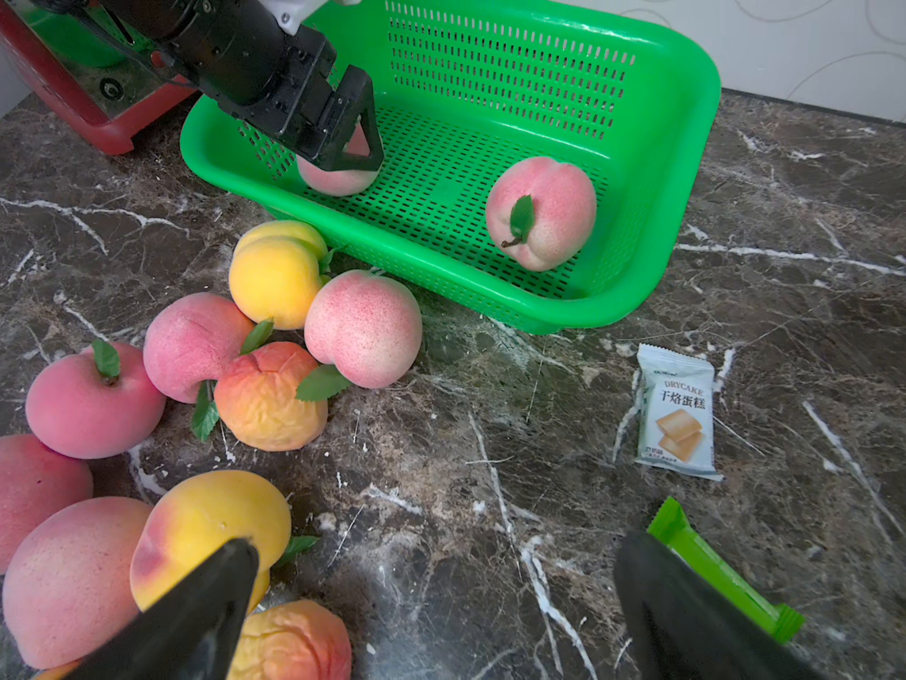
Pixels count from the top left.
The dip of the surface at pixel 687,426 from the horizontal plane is 2°.
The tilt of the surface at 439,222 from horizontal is 0°.
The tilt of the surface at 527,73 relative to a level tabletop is 81°.
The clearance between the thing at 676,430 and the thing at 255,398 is 8.5 inches.
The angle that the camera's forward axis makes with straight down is 24°.
